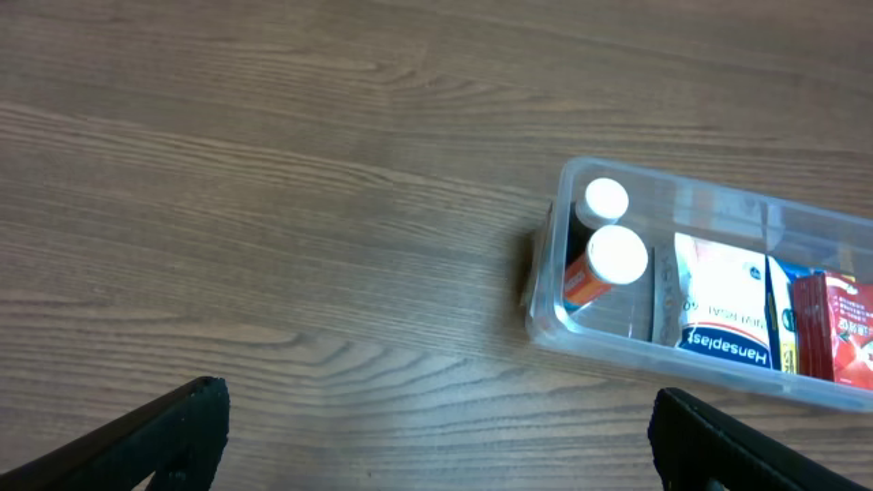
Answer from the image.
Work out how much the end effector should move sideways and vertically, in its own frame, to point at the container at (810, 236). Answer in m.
0.30 right, 0.07 down

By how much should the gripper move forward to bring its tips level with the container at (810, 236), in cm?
25

